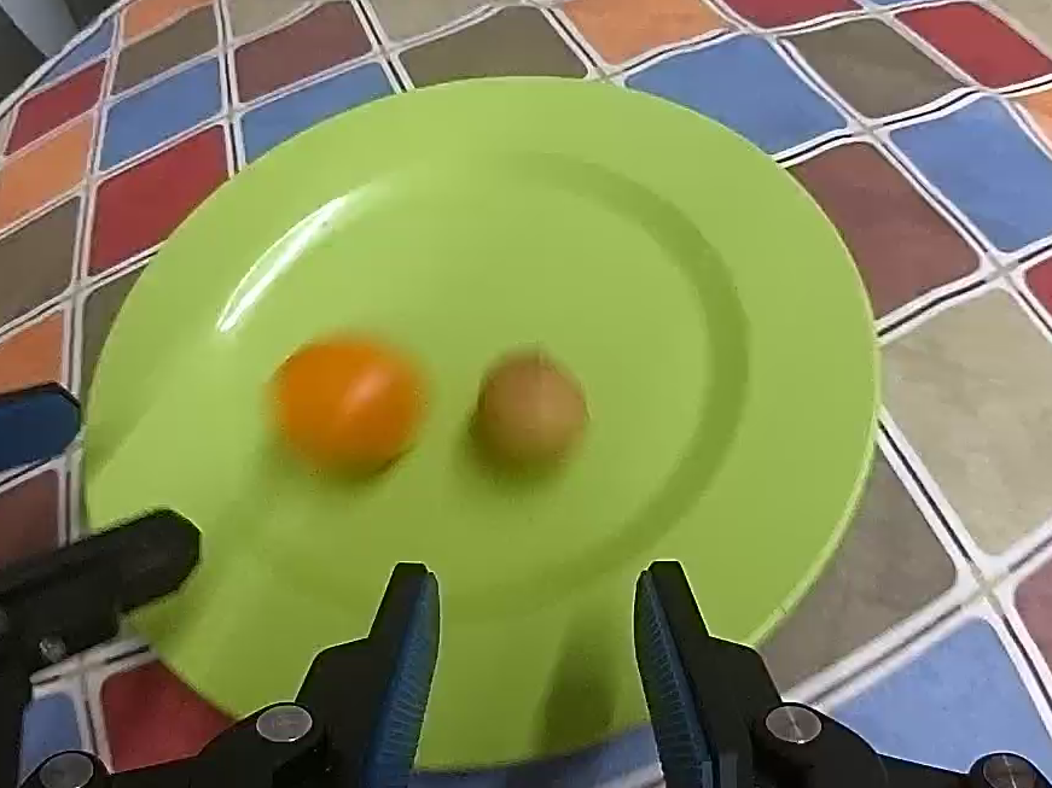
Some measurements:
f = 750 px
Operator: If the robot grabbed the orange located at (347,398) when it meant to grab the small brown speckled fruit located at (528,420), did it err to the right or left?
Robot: left
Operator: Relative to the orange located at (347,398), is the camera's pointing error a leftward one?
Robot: no
